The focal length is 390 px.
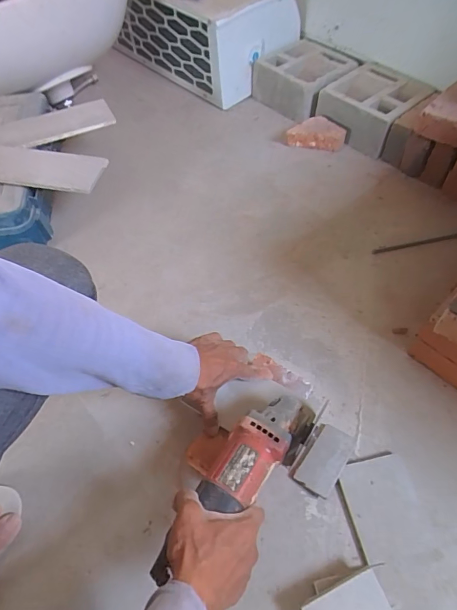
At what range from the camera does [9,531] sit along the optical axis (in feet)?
1.640

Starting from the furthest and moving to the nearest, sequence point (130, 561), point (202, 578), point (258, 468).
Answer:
point (130, 561)
point (258, 468)
point (202, 578)

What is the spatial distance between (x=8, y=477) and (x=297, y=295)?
1.760 feet

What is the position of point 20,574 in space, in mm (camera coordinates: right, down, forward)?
(-262, 340, 489)

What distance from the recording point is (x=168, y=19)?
96.6 cm

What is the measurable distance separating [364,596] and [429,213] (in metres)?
0.713

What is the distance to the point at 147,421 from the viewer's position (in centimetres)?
59.4

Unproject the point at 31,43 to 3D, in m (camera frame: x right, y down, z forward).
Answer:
(-0.416, -0.554, 0.822)

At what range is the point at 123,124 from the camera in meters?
0.923

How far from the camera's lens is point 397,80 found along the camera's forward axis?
3.092 ft

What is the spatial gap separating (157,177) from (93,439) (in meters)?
0.606

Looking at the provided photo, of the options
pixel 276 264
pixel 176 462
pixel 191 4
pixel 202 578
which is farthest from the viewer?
pixel 191 4

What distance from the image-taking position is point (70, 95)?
1.012 m

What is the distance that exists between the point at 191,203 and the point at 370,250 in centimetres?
40.4

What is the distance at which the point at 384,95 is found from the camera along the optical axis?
37.02 inches

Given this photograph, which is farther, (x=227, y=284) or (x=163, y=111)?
(x=163, y=111)

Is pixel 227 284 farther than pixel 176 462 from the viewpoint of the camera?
Yes

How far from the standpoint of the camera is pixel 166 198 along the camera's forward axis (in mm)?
895

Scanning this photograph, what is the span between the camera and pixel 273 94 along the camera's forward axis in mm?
1025

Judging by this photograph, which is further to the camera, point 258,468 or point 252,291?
point 252,291

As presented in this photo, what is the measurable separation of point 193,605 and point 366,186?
2.764ft

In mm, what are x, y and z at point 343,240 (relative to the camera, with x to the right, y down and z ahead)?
(234, -131, 786)

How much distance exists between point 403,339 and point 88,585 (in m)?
0.577
